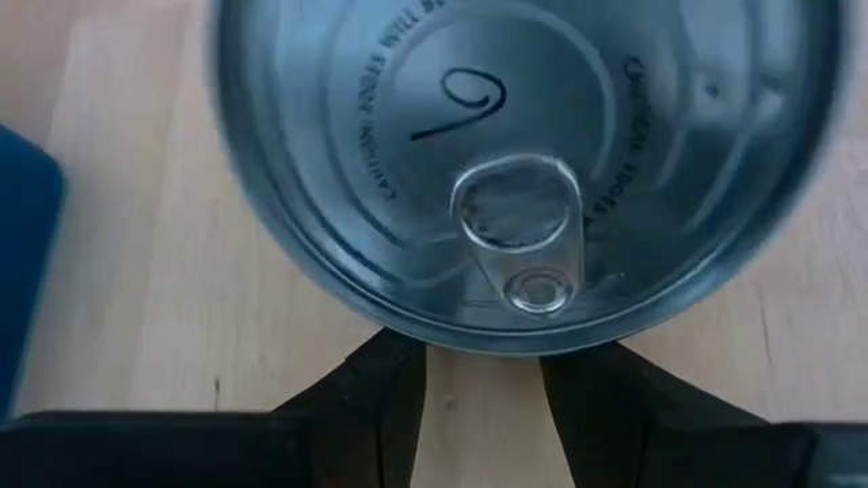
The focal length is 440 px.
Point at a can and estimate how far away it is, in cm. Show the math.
Pixel: (535, 243)
Edges: (239, 177), (811, 177)
Size in the image = 811 - 239 = 572 px
True size: about 10.1 cm
Depth = focal length * true size / size in the image = 440 * 10.1 / 572 = 7.8 cm
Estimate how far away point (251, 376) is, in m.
0.131
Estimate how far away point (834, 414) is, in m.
0.111
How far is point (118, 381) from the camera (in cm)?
13.5
